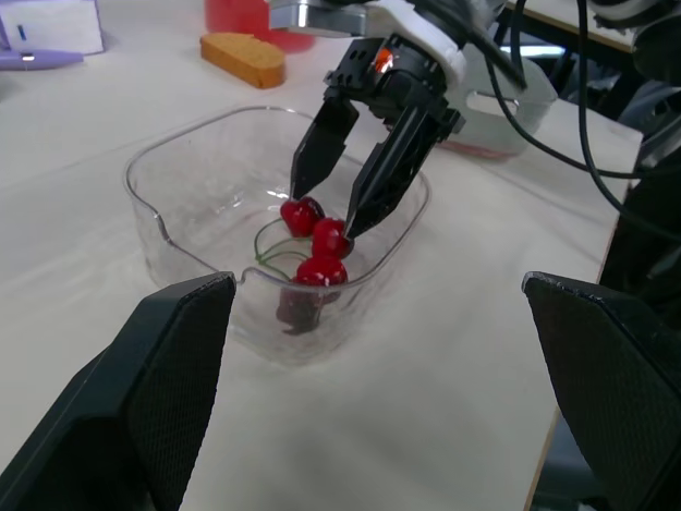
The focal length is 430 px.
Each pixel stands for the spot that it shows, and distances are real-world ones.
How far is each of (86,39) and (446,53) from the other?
1.447 feet

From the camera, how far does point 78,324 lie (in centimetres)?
23.6

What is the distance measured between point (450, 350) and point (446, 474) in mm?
79

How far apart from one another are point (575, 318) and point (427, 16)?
186mm

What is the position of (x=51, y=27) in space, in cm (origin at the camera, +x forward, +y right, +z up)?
(44.2, -29.9, 23.6)

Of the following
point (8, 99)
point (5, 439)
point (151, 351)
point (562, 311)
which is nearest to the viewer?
point (151, 351)

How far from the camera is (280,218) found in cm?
33.0

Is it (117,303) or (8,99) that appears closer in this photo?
(117,303)

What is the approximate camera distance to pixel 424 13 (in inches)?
8.33

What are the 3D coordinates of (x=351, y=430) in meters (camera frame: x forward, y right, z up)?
(0.222, 0.006, -0.091)

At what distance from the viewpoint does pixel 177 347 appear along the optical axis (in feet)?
0.226

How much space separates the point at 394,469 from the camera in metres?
0.212

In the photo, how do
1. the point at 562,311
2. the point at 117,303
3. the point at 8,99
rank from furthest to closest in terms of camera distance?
the point at 8,99 → the point at 117,303 → the point at 562,311

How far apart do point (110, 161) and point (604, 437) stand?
1.212 ft

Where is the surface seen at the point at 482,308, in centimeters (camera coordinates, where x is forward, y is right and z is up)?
(30.7, 10.2, -3.8)

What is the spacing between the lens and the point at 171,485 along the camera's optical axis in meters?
0.067

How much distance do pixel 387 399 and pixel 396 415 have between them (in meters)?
0.010

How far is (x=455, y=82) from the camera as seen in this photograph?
0.747 feet

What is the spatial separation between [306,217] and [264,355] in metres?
0.114

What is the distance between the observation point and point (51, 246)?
269 mm

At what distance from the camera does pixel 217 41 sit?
1.707ft

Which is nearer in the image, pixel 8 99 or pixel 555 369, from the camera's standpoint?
pixel 555 369

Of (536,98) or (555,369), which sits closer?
(555,369)
